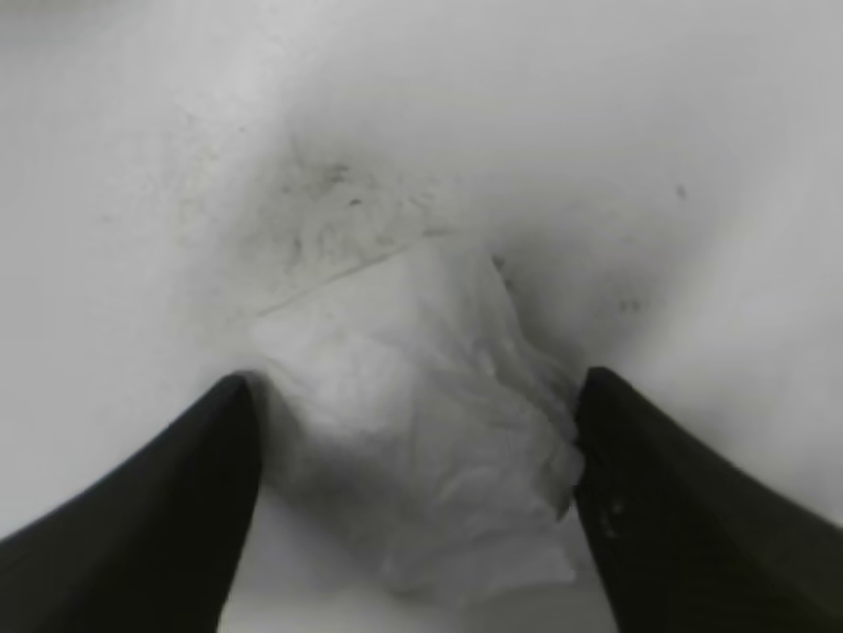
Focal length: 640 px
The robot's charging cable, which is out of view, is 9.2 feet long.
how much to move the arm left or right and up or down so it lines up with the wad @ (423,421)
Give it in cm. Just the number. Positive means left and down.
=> -0.1, -1.3
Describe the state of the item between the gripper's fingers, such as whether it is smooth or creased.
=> Crumpled and creased
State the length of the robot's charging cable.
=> The robot's charging cable is 9.2 feet long.
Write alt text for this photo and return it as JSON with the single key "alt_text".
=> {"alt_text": "Two dark gripper fingers on either side of a crumpled white tissue above a pale surface with dark smudges and specks."}
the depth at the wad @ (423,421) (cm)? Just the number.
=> 10.0
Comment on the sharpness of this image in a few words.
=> Soft and blurry
